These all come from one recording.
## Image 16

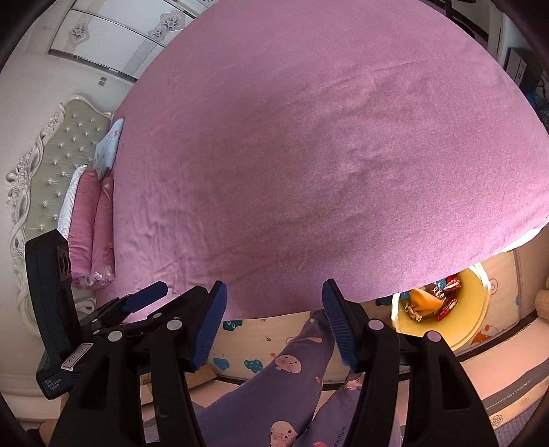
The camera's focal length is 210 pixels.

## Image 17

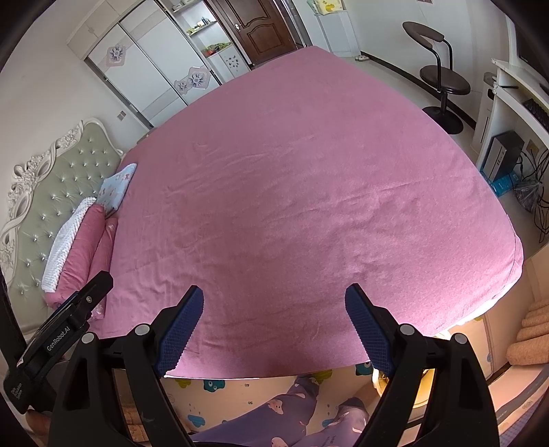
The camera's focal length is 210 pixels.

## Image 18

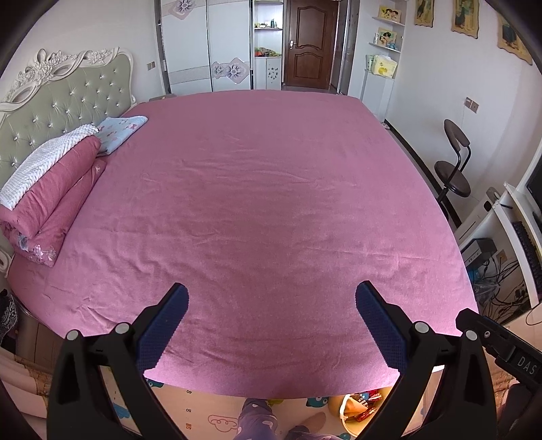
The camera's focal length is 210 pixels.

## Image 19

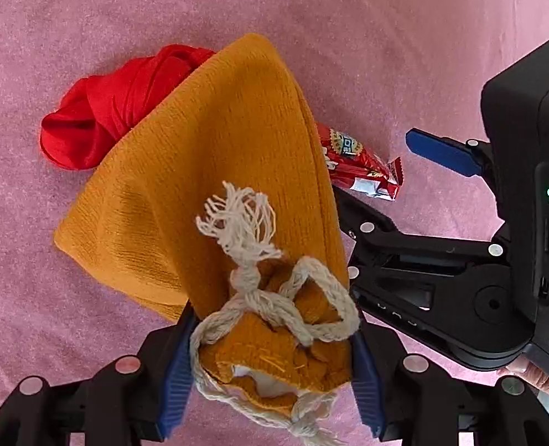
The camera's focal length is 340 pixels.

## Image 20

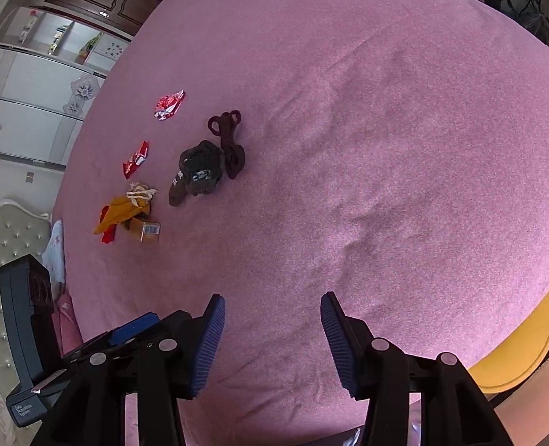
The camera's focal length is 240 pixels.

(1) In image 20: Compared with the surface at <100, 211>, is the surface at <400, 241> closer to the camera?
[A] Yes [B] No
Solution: A
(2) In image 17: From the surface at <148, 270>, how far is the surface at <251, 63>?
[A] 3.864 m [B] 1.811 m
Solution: A
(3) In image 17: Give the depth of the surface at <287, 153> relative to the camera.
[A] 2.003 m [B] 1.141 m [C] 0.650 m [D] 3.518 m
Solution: C
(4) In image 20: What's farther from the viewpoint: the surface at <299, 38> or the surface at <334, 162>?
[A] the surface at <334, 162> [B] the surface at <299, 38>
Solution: B
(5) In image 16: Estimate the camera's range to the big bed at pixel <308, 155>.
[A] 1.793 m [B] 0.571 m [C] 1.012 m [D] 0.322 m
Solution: D
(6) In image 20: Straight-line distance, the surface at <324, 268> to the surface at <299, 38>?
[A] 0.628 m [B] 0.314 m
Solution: B
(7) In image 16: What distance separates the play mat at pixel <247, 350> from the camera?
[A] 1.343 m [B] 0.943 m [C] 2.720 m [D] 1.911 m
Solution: B
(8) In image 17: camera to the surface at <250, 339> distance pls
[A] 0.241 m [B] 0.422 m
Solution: B
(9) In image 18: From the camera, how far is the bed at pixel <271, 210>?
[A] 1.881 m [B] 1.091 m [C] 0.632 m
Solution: C
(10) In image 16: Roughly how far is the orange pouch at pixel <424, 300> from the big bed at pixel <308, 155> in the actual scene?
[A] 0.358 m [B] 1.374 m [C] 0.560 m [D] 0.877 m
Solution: C
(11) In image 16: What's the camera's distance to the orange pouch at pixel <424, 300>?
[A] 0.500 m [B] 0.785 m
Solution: A
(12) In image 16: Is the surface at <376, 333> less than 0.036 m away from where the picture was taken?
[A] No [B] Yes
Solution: A
